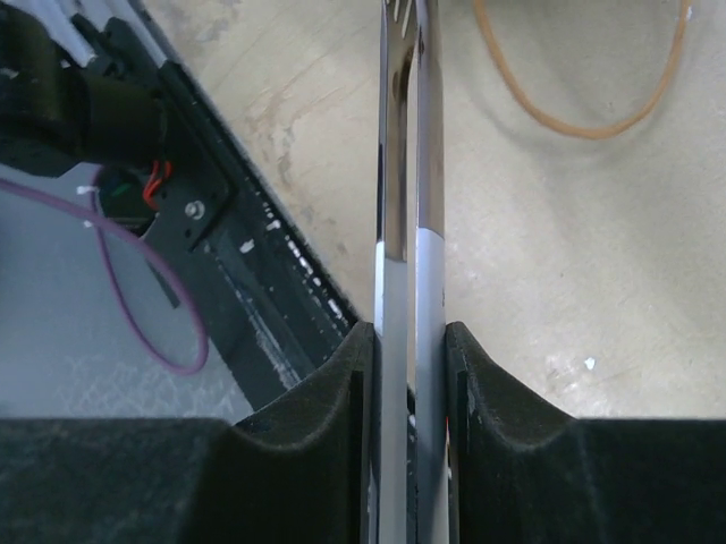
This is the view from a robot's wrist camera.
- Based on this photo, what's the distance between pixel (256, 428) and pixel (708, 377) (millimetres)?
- Around 216 mm, point to point.
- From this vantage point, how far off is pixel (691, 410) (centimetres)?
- Roughly 20.8 cm.
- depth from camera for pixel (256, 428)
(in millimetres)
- 73 mm or so.
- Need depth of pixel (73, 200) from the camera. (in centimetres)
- Roughly 48.4 cm.
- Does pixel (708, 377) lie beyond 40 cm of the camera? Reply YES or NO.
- NO.
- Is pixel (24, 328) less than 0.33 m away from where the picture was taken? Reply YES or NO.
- NO.
